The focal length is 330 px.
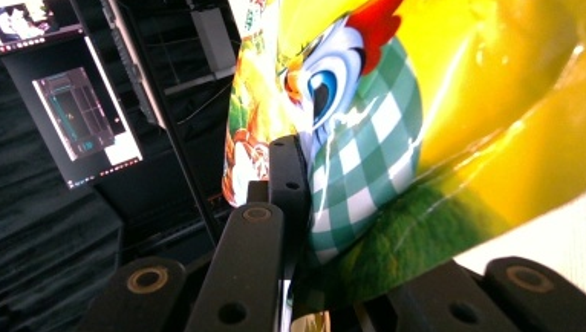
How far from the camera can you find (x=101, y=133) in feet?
4.92

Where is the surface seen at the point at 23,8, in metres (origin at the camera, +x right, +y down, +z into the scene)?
(-1.110, -0.650, 1.320)

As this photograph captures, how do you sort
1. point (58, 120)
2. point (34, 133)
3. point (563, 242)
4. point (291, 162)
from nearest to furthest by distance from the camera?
point (291, 162)
point (563, 242)
point (58, 120)
point (34, 133)

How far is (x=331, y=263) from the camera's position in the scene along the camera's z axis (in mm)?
75

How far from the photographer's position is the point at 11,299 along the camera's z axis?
173.8 centimetres

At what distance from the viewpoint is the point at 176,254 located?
1.71 m

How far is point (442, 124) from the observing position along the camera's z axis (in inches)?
2.06

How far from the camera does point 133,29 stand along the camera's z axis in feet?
3.39

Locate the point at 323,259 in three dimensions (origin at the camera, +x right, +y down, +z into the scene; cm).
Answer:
(0.7, 2.1, 7.6)

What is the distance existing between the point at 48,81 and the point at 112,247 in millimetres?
987

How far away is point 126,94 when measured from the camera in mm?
1634

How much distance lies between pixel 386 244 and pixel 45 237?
2.22 meters

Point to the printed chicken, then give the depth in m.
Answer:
(348, 80), 0.069 m

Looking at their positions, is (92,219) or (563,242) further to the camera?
(92,219)

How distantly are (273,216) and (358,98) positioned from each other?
0.108 feet

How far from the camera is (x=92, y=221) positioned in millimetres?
1842

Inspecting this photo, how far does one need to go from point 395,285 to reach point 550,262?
22.9 cm

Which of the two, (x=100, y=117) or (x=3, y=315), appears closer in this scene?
(x=100, y=117)
